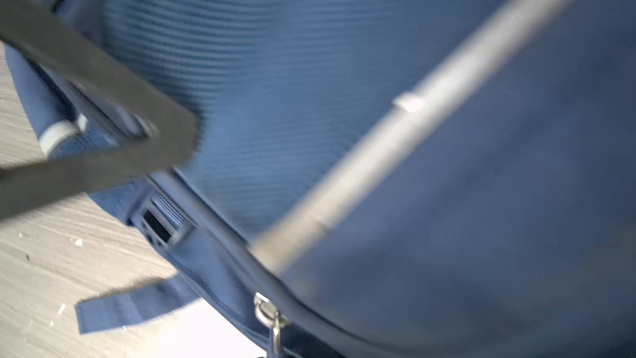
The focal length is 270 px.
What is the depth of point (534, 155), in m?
0.07
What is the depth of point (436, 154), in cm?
7.7
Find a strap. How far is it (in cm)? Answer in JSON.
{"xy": [127, 308], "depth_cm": 21.2}
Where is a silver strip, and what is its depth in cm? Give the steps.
Pixel: (424, 106)
Edge pixels: (403, 94), (435, 128)
Apparent size = √((435 - 403)² + (128 - 94)²) = 47 px
Real size ≈ 1.3 cm
Depth = focal length × real size / apparent size = 270 × 1.3 / 47 = 7.5 cm
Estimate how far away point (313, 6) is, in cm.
7.4
